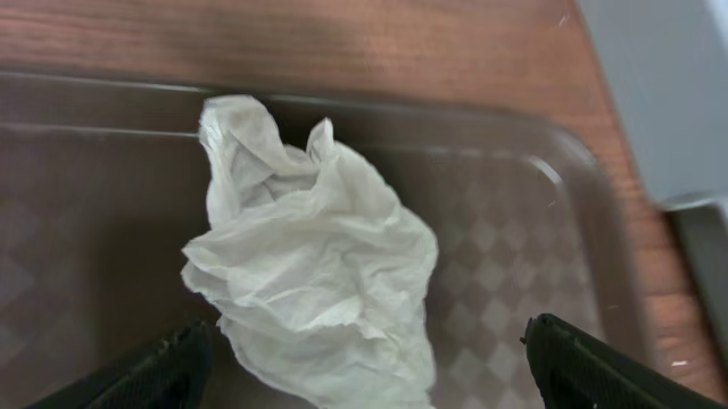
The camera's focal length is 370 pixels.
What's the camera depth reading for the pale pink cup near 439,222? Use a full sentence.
There isn't a pale pink cup in this view.

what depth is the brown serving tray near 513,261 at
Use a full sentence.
The depth of the brown serving tray near 513,261 is 171 mm.

